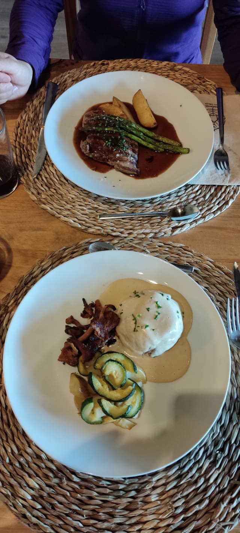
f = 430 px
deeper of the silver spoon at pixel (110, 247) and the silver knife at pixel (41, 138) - the silver knife
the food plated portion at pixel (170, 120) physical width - 304 millimetres
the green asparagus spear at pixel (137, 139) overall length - 199 millimetres
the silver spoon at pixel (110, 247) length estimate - 165 millimetres
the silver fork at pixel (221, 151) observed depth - 775 millimetres
